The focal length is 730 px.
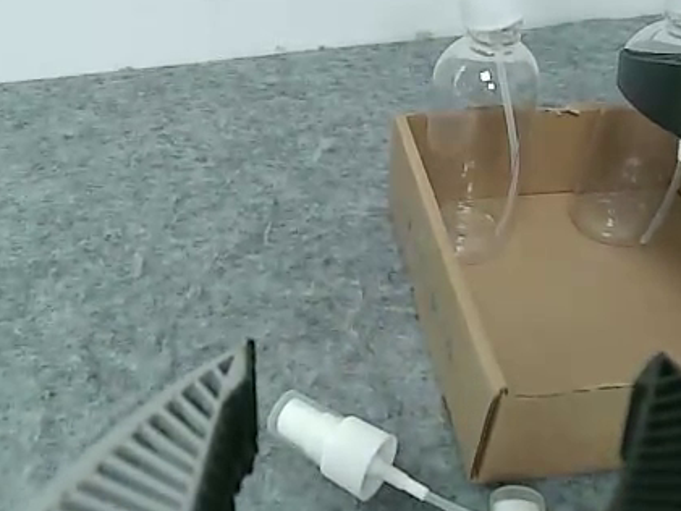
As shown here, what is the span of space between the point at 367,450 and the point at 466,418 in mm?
39

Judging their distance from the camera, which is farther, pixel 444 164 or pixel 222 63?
pixel 222 63

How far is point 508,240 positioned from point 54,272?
0.233 m

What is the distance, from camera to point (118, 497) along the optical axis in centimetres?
9.0

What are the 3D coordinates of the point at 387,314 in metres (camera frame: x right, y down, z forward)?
(0.022, 0.028, 0.342)

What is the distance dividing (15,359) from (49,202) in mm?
113

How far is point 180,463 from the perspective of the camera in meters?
0.096

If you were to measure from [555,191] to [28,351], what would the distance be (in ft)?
0.927

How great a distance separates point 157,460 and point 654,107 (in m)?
0.226

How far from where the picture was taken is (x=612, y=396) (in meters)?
0.242

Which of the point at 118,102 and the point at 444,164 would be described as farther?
the point at 118,102

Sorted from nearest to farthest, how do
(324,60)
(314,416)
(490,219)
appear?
(314,416)
(490,219)
(324,60)

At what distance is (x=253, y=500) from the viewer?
10.63 inches

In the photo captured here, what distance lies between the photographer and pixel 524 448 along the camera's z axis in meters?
0.256

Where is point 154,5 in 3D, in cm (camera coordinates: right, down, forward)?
(-13.6, -18.2, 52.9)

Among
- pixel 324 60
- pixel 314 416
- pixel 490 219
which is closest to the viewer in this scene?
pixel 314 416

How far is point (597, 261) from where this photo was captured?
370 mm

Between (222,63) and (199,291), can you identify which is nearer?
(199,291)

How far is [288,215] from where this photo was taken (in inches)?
15.67

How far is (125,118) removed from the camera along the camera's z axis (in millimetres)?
475

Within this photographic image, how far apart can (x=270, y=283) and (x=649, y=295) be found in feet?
0.602

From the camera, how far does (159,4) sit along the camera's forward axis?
20.82 inches

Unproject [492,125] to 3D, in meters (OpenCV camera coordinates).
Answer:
(0.068, -0.058, 0.325)
